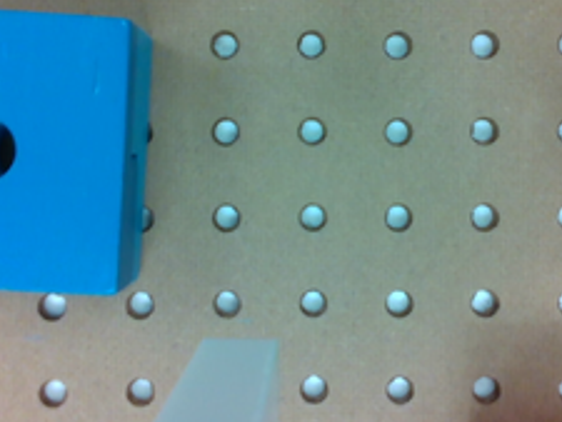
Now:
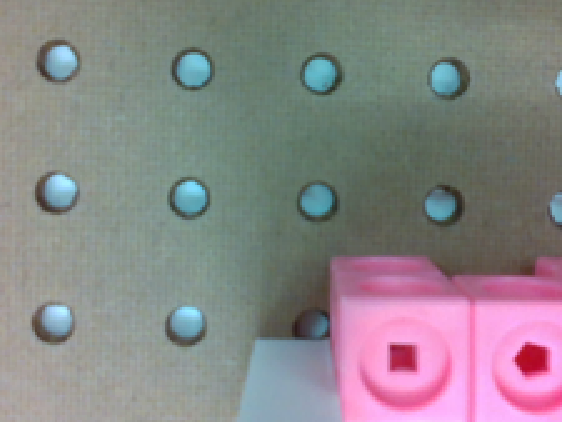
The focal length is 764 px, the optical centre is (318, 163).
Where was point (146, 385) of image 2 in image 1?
out of view
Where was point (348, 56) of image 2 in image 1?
[502, 290]
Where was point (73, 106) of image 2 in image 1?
[323, 331]
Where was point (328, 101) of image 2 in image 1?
[490, 321]
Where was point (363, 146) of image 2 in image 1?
[515, 351]
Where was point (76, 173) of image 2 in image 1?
[325, 376]
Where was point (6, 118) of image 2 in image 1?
[280, 342]
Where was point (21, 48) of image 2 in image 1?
[289, 296]
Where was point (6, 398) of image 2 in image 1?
out of view
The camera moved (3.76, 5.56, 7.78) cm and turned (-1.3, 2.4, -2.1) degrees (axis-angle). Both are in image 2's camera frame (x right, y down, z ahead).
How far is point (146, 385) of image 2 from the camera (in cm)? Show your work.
Same point in image 1: out of view, so can't triangulate
Depth by eye ≈ 15.2 cm
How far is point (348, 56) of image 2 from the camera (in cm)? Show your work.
Same point in image 1: (502, 290)
Lens distortion: small
Corrected for the turn = (502, 290) rotated by (1.3, -2.4, 2.1) degrees = (463, 277)
Disparity in y = 277 - 56 = 221 px
Pixels from centre = 277 - 163 = 114 px
Depth = (focal length · move down - pixels from centre · move ahead) / disparity = (764 · 5.56 - 114 · 7.78) / 221 = (4247.84 - 886.92) / 221 = 3360.92 / 221 = 15.2 cm
